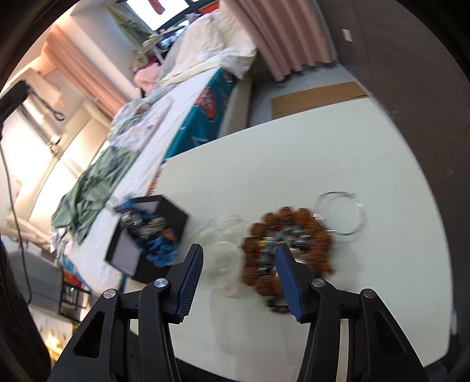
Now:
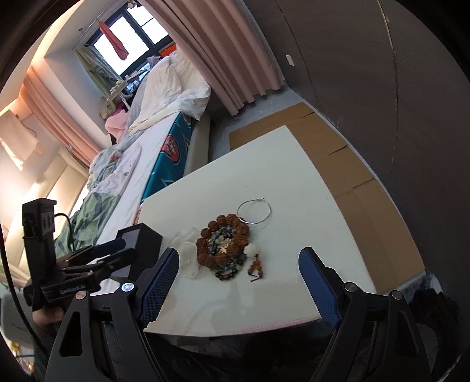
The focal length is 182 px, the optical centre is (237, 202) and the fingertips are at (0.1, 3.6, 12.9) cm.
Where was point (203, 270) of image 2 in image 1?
[246, 290]
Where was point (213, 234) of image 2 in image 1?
[269, 234]
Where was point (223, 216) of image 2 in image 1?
[289, 209]
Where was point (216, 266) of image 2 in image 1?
[273, 293]
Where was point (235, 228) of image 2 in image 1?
[308, 234]
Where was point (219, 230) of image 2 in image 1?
[282, 231]
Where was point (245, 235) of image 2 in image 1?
[327, 254]
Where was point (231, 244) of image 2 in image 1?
[304, 263]
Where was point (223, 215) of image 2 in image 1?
[288, 207]
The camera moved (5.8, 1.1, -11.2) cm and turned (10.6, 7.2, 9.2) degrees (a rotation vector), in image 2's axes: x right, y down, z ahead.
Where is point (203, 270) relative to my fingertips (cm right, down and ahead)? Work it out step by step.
Match in image 1: (246, 290)
Lens distortion: small
Corrected for the turn = (246, 290) rotated by (-10.6, -7.2, -9.2) degrees = (241, 335)
Shift in y = 335 - 270 = 65 px
Pixels from centre = 335 - 202 = 133 px
Depth = (focal length * move down - pixels from centre * move ahead) / shift = (182 * 1.1 - 133 * (-11.2)) / 65 = (200.2 - (-1489.6)) / 65 = 1689.8 / 65 = 26.0 cm
Right of the camera ~ -5.2 cm
Down from the camera ~ 10.4 cm
Offset = (right, down, depth) - fingertips = (-5.2, 10.4, 26.0) - (0.1, 3.6, 12.9) = (-5.3, 6.8, 13.1) cm
Would the fingertips close on that exact spot? no
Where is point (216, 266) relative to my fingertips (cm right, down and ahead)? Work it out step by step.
Match in image 1: (273, 293)
Lens distortion: large, but it has little effect on this depth
Corrected for the turn = (273, 293) rotated by (-10.6, -7.2, -9.2) degrees = (271, 331)
Shift in y = 331 - 266 = 65 px
Pixels from centre = 331 - 202 = 129 px
Depth = (focal length * move down - pixels from centre * move ahead) / shift = (182 * 1.1 - 129 * (-11.2)) / 65 = (200.2 - (-1444.8)) / 65 = 1645 / 65 = 25.3 cm
Right of the camera ~ -3.0 cm
Down from the camera ~ 9.4 cm
Offset = (right, down, depth) - fingertips = (-3.0, 9.4, 25.3) - (0.1, 3.6, 12.9) = (-3.1, 5.8, 12.4) cm
Would the fingertips close on that exact spot? no
